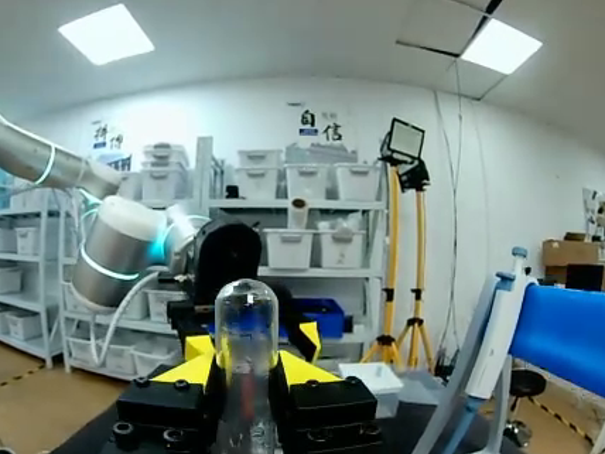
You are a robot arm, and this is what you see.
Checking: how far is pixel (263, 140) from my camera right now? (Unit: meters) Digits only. 2.40
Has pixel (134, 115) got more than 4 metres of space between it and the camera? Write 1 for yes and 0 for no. 0
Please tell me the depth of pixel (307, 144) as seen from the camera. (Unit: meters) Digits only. 2.41
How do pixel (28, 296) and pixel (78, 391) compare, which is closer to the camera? pixel (78, 391)
